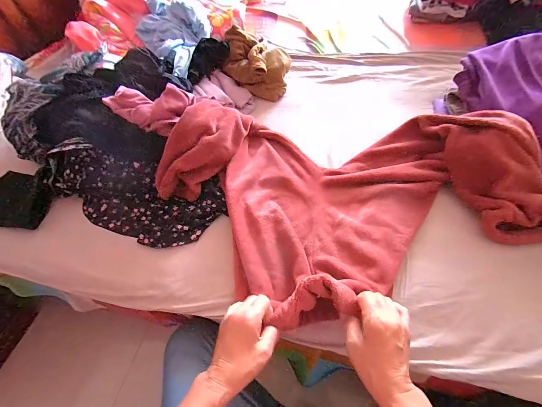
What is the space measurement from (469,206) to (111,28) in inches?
52.89

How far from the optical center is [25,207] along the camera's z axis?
638 mm

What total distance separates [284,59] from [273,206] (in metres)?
0.496

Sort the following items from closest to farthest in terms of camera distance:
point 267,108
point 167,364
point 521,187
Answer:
point 521,187
point 167,364
point 267,108

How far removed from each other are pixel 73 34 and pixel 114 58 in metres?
0.323

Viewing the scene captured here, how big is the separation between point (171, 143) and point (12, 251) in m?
0.483

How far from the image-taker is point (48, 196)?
2.142 ft

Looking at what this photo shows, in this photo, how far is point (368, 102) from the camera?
79.7 cm

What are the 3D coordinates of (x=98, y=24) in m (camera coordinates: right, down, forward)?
(-0.671, -0.696, 1.040)

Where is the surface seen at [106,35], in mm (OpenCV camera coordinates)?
(-632, -645, 1031)

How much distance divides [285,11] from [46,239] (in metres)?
1.301

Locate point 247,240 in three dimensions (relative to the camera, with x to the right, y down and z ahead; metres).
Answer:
(-0.045, 0.072, 0.516)

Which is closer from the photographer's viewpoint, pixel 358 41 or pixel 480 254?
pixel 480 254

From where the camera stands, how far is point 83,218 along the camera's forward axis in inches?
24.87

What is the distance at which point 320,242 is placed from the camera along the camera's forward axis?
0.514 meters

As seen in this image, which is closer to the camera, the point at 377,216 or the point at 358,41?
the point at 377,216

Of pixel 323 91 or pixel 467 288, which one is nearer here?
pixel 467 288

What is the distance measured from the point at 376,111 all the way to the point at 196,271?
64.5cm

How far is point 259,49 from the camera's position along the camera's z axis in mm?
807

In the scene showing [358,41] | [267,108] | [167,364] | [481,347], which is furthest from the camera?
[358,41]

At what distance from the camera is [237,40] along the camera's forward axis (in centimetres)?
80.1

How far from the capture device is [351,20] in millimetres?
1104

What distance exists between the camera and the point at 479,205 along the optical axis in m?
0.498
